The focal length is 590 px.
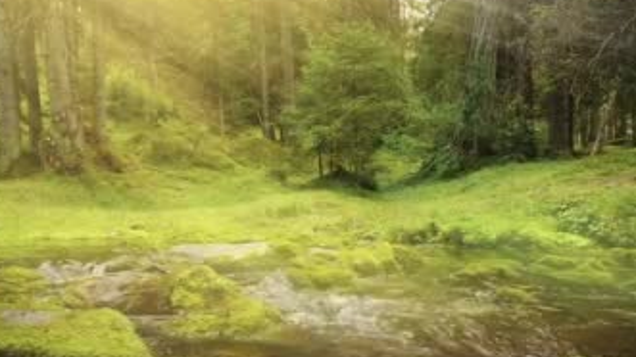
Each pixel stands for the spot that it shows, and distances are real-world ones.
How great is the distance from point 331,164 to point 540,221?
13.4m

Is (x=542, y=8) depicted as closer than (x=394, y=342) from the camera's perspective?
No

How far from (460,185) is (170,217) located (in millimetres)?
9409

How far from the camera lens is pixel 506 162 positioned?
2159 cm

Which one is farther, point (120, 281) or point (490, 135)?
point (490, 135)

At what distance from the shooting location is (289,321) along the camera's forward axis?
19.5 feet

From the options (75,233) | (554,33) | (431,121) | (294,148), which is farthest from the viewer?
(294,148)

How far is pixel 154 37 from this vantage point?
24.4 meters

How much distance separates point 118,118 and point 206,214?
1746 centimetres

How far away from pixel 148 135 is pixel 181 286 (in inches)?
842

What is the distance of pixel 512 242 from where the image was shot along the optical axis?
1026 centimetres

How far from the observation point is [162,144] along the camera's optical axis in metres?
26.0

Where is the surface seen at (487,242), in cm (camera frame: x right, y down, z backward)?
(298, 115, -1046)

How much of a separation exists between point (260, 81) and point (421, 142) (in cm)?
1671

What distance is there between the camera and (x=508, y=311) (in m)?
6.10

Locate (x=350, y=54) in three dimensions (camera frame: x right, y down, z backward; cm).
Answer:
(120, -451, -2251)

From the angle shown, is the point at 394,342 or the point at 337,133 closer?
the point at 394,342

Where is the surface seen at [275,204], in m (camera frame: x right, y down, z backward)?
(-1.27, 0.81, -17.81)

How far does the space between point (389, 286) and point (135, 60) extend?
2521cm

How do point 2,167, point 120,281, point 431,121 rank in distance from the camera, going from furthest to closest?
point 431,121, point 2,167, point 120,281

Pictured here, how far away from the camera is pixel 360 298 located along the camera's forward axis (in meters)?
6.92

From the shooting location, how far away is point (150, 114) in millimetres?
32110

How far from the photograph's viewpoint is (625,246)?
939 cm
